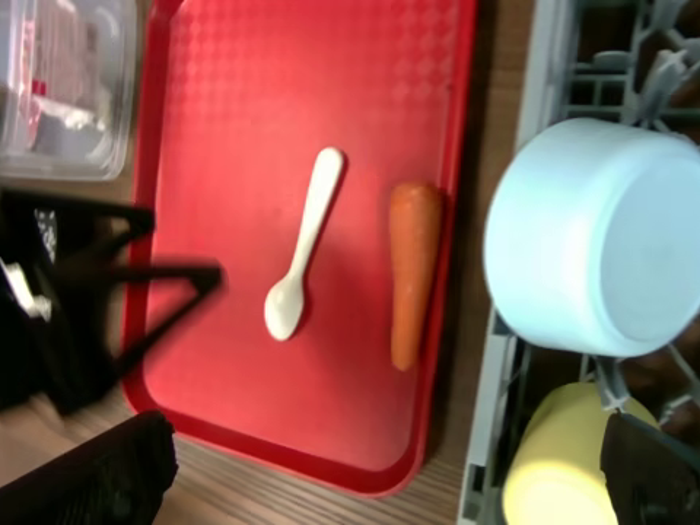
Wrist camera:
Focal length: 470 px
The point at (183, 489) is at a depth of 0.447 meters.
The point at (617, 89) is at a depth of 0.274 meters.
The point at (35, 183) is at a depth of 0.530 meters.
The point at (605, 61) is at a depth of 0.267 meters.
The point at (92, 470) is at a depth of 0.073 meters.
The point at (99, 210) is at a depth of 0.278 meters.
